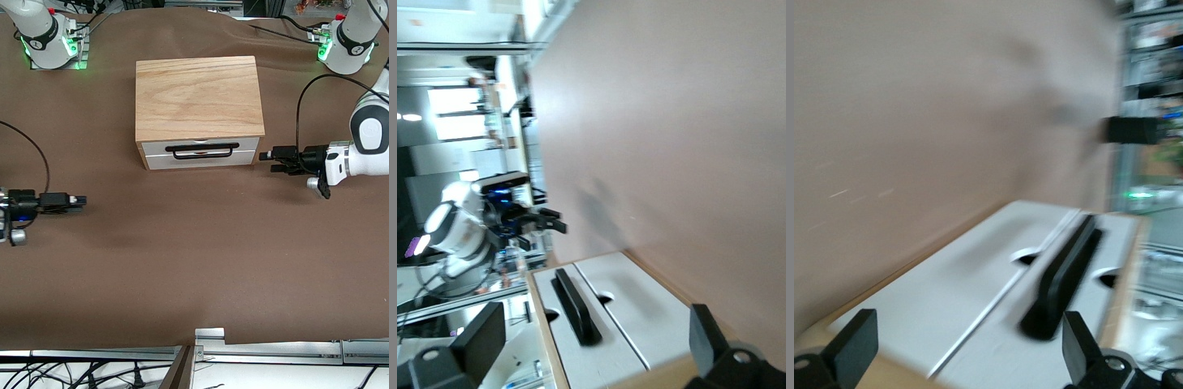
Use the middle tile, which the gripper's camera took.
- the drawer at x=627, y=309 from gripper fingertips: 306 millimeters.
